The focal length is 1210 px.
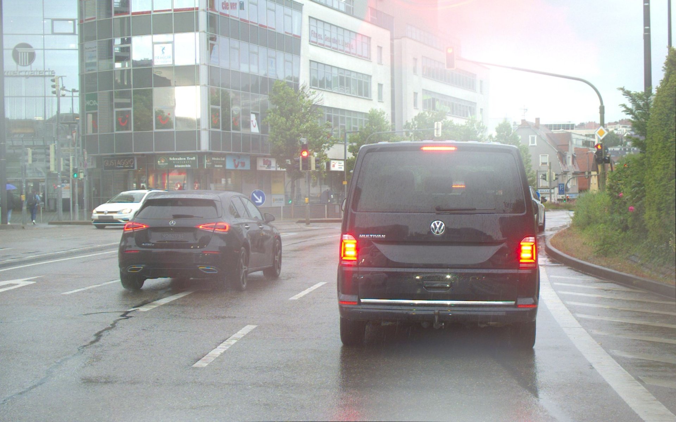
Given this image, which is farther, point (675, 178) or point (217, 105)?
point (217, 105)

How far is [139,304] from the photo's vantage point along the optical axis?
16309 millimetres

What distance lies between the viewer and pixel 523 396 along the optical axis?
10.5 m

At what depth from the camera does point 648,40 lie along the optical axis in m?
31.1

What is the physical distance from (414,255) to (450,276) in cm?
48

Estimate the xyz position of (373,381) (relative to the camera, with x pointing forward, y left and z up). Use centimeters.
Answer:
(1060, -33, -153)

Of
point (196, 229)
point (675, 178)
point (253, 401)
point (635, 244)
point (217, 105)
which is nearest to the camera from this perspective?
point (253, 401)

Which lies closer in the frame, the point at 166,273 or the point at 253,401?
the point at 253,401

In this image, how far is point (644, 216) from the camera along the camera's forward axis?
22.7m

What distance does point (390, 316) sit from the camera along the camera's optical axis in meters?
10.7

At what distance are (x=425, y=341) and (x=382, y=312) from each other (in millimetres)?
458

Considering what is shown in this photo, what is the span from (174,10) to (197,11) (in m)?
1.59

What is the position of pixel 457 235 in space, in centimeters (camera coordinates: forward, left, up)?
(1065, -108, -25)

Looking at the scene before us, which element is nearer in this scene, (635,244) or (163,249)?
(163,249)

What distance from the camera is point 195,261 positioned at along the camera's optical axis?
54.0 ft

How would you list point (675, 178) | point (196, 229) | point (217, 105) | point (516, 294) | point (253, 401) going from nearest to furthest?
point (253, 401), point (516, 294), point (196, 229), point (675, 178), point (217, 105)

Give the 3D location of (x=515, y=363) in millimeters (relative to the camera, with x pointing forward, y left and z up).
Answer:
(10523, -1565, -1359)

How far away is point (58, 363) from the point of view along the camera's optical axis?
10317 millimetres

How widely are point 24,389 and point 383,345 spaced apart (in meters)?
3.18

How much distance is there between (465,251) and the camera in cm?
1063

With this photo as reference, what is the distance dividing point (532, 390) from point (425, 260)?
1.46m

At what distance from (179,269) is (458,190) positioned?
22.3ft

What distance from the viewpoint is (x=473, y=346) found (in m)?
10.6
